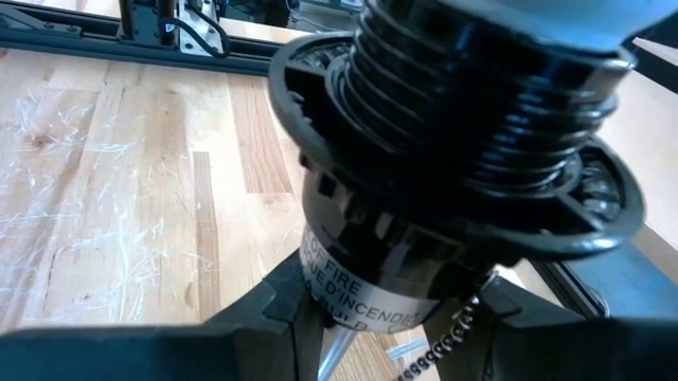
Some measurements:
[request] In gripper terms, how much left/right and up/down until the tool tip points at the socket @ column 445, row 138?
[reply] Right by 0.6 centimetres / up by 4.6 centimetres
